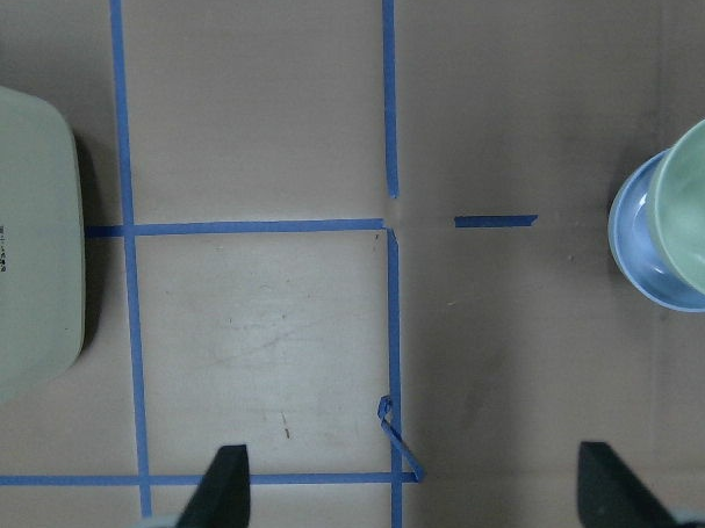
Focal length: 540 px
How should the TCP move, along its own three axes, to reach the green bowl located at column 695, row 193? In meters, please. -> The hand-frame displacement from the fingertips to the green bowl located at column 695, row 193 is 0.210 m right, 0.078 m up and 0.220 m forward.
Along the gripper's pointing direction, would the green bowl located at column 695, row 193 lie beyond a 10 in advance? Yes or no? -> No
